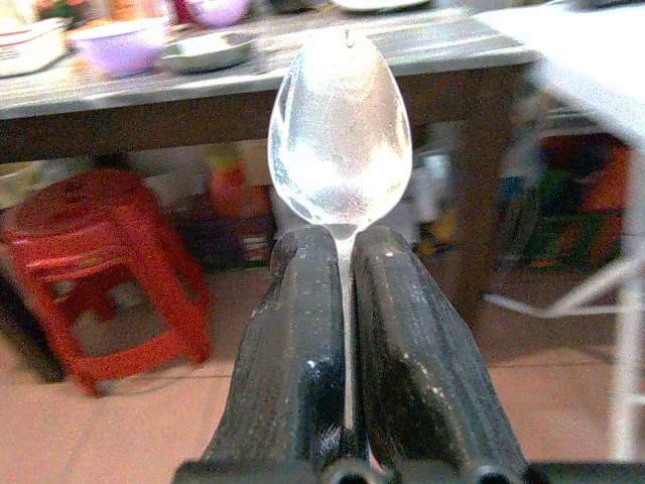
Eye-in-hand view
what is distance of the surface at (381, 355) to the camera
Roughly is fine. 63 millimeters
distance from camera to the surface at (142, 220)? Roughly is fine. 861 millimeters
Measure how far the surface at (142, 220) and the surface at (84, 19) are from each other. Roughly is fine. 510 millimeters
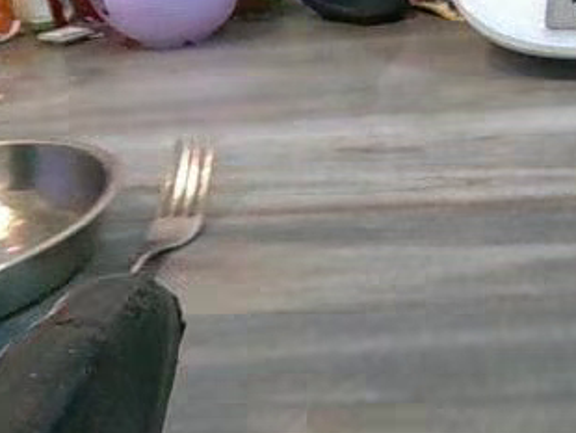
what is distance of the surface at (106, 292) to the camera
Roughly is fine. 91 millimeters
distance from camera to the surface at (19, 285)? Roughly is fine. 273 millimeters
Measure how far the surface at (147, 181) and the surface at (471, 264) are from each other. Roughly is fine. 177 millimeters
